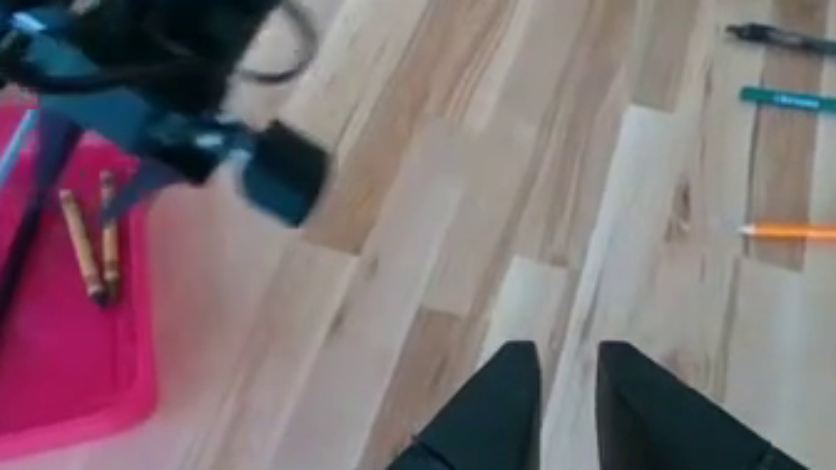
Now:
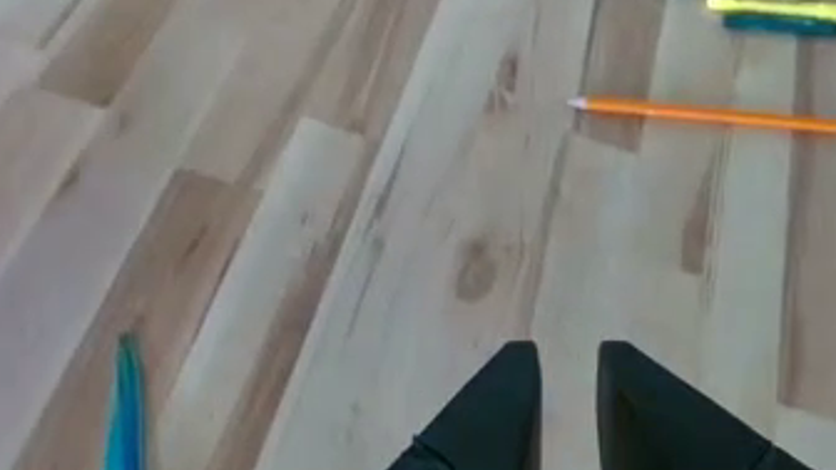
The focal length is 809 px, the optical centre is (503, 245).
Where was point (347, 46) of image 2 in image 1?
[544, 188]
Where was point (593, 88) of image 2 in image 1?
[758, 214]
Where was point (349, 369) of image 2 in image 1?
out of view
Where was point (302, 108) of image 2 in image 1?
[512, 247]
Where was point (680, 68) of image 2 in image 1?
[835, 189]
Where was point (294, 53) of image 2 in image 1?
[502, 198]
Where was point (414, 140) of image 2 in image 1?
[607, 271]
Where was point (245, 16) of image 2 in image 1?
[459, 167]
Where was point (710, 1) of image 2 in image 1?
out of view
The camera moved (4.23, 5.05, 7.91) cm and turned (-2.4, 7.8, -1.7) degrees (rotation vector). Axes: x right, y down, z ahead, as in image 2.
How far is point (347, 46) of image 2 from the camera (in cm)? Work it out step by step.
In image 1: (544, 188)
Lens distortion: small
With the camera's turn undone = (544, 188) rotated by (2.4, -7.8, 1.7) degrees = (436, 153)
Shift in y = 153 - 46 = 107 px
Pixels from centre = 153 - 245 = -92 px
Depth = (focal length × move down - pixels from centre × move ahead) / shift = (809 × 5.05 - (-92) × 7.91) / 107 = (4085.45 - (-727.72)) / 107 = 4813.17 / 107 = 45.0 cm
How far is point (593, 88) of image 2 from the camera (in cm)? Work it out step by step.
In image 1: (758, 214)
Lens distortion: small
With the camera's turn undone = (758, 214) rotated by (2.4, -7.8, 1.7) degrees = (643, 187)
Shift in y = 187 - 88 = 99 px
Pixels from centre = 187 - 245 = -58 px
Depth = (focal length × move down - pixels from centre × move ahead) / shift = (809 × 5.05 - (-58) × 7.91) / 99 = (4085.45 - (-458.78)) / 99 = 4544.23 / 99 = 45.9 cm
